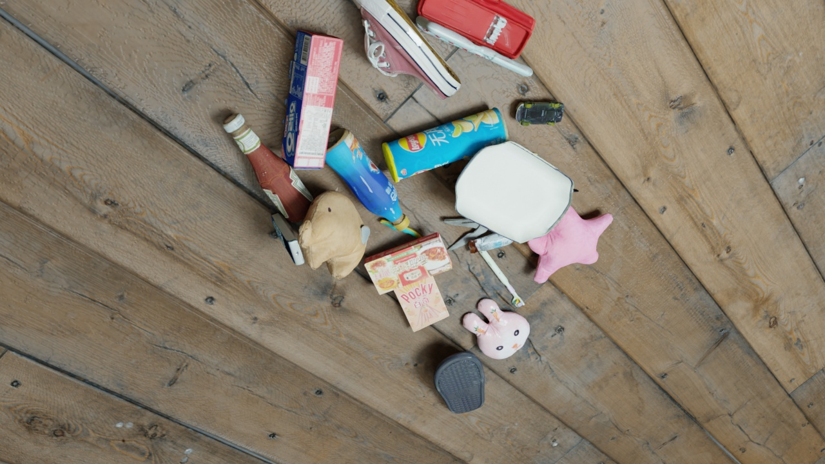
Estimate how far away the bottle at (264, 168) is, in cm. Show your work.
Edge pixels: (228, 116), (305, 215)
Physical size ≈ 20.7 cm
Size in pixels = √((305 - 228)² + (215 - 116)²) = 125 px
Focal length ≈ 590 px
Depth = focal length × physical size / size in pixels = 590 × 20.7 / 125 = 97.7 cm
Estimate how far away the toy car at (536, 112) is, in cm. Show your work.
Edge pixels: (514, 113), (563, 113)
Physical size ≈ 8.7 cm
Size in pixels = 563 - 514 = 49 px
Depth = focal length × physical size / size in pixels = 590 × 8.7 / 49 = 104.8 cm
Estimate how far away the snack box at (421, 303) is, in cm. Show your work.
Edge pixels: (413, 283), (431, 324)
Physical size ≈ 9.3 cm
Size in pixels = √((431 - 413)² + (324 - 283)²) = 45 px
Depth = focal length × physical size / size in pixels = 590 × 9.3 / 45 = 121.9 cm
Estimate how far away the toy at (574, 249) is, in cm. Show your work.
Edge pixels: (530, 249), (612, 216)
Physical size ≈ 18.1 cm
Size in pixels = √((612 - 530)² + (249 - 216)²) = 88 px
Depth = focal length × physical size / size in pixels = 590 × 18.1 / 88 = 121.4 cm
